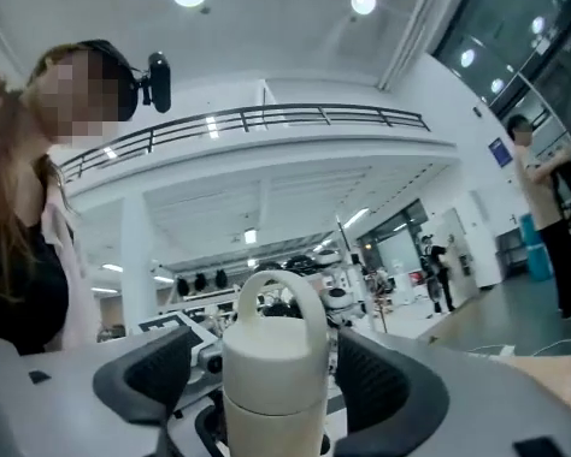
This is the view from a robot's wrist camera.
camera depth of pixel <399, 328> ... 10 ft.
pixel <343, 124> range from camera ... 9 ft.
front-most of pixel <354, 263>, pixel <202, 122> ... Pixel <354, 263>.
